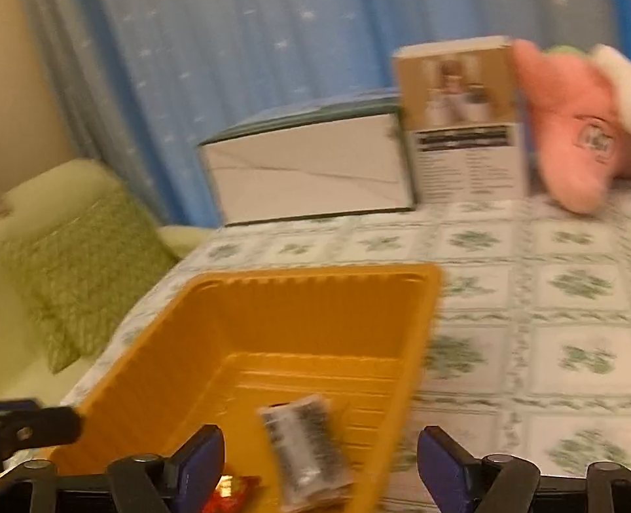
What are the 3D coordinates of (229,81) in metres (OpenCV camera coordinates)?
(-0.201, -0.416, 1.097)

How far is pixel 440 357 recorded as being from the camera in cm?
34.0

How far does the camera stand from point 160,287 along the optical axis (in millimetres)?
566

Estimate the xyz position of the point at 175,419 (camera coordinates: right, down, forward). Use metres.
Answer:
(-0.106, 0.120, 0.341)

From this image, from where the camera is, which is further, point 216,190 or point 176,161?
point 176,161

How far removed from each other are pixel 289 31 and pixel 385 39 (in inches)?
7.51

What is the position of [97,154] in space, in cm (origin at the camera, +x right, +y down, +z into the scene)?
(-71.9, -35.6, 150.1)

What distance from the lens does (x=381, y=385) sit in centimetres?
33.0

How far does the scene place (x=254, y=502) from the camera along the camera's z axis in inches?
10.41

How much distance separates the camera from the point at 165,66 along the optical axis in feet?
3.917

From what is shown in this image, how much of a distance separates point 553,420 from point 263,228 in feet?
1.497

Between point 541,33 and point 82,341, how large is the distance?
45.99 inches

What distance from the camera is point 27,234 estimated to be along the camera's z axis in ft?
3.748

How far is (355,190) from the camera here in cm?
59.1

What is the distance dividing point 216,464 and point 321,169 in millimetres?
510

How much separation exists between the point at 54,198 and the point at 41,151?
343 millimetres

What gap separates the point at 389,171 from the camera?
0.563 m

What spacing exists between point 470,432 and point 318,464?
95 millimetres

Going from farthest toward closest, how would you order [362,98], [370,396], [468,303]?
[362,98]
[468,303]
[370,396]

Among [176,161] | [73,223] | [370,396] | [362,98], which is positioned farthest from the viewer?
[176,161]

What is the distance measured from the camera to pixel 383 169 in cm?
56.5

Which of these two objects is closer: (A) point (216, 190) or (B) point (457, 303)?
(B) point (457, 303)

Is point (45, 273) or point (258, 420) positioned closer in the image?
point (258, 420)
